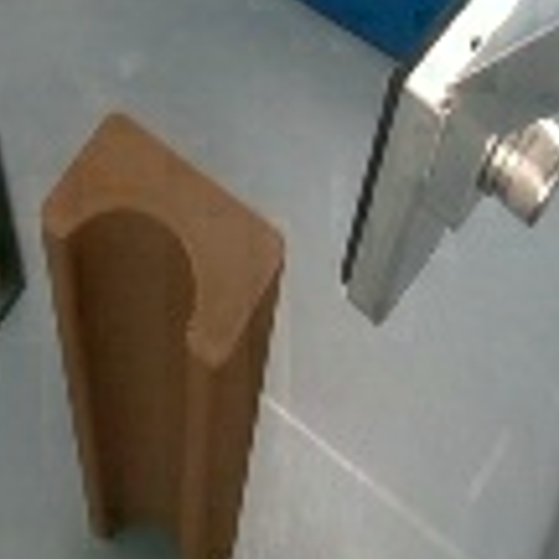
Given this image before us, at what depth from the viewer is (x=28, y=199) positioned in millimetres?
346

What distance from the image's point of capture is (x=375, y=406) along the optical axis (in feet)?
1.075

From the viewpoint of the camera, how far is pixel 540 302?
356 mm

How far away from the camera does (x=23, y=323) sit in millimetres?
322

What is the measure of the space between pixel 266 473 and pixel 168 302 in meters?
0.133

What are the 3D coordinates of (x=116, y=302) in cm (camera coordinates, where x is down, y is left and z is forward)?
(0.4, 4.0, 19.5)

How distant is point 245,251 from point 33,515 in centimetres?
16.4

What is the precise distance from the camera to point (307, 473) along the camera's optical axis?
1.027ft

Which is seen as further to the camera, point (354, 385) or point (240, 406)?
point (354, 385)

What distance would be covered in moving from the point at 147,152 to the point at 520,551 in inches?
7.91

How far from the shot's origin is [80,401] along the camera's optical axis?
0.217 metres

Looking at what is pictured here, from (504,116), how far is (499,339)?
0.237 meters

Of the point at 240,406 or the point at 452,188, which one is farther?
the point at 240,406

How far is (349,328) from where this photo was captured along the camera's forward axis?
340 mm

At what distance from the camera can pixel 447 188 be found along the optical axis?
132 millimetres

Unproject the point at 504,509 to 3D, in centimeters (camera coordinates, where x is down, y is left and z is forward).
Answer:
(6.3, -8.1, 31.8)

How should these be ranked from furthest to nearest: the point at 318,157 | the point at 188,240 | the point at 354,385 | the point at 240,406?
the point at 318,157 → the point at 354,385 → the point at 240,406 → the point at 188,240

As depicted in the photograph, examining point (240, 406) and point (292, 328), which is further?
point (292, 328)

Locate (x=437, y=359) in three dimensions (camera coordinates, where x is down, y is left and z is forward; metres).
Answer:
(0.024, -0.062, 0.339)

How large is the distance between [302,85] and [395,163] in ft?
0.871

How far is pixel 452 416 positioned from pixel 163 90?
6.65 inches

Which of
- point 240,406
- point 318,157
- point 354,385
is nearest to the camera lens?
point 240,406

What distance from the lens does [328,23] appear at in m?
0.408
